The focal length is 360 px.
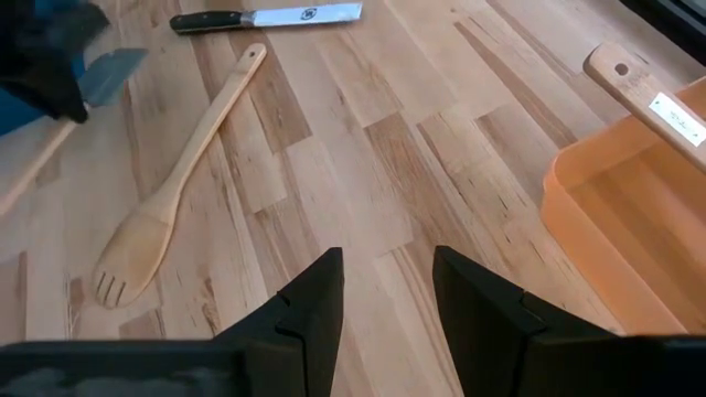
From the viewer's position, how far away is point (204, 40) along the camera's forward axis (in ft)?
1.42

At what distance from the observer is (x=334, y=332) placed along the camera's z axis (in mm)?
86

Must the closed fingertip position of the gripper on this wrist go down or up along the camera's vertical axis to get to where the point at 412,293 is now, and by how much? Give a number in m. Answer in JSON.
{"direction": "down", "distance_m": 0.054}

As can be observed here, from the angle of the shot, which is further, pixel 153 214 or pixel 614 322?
pixel 153 214

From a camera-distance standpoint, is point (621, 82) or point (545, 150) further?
point (545, 150)

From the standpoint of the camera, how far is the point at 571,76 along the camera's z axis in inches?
12.45

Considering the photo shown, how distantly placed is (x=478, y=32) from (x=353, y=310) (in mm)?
293

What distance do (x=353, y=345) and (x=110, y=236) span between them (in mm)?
259

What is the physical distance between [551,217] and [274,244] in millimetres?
219

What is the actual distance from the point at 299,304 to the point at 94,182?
1.345 feet

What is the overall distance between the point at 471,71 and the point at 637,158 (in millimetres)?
156

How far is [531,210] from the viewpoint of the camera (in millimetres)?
276

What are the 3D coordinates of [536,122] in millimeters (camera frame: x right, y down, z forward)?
(150, -64, 305)

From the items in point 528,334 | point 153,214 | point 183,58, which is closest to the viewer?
point 528,334

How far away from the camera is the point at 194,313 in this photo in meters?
0.29

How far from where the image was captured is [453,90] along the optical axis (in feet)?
1.10

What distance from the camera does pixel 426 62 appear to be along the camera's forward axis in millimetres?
355

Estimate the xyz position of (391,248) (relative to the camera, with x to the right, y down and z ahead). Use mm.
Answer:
(24, 41, 286)

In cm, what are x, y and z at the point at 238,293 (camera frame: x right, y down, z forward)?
(-10.1, 8.0, 29.5)

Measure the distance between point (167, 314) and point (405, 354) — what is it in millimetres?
201

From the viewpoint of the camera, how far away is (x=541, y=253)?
0.26 m

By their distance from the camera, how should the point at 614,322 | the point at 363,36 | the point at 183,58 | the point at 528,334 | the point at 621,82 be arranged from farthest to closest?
1. the point at 183,58
2. the point at 363,36
3. the point at 614,322
4. the point at 621,82
5. the point at 528,334

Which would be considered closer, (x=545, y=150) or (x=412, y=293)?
(x=412, y=293)

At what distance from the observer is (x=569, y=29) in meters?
0.34

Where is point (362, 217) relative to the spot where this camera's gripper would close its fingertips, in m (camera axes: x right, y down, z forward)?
(-0.009, -0.001, 0.192)

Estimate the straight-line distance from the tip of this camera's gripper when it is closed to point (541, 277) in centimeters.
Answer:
19.3

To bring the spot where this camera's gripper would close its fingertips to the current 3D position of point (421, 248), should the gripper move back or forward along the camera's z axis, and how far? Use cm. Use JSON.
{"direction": "forward", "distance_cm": 17.2}
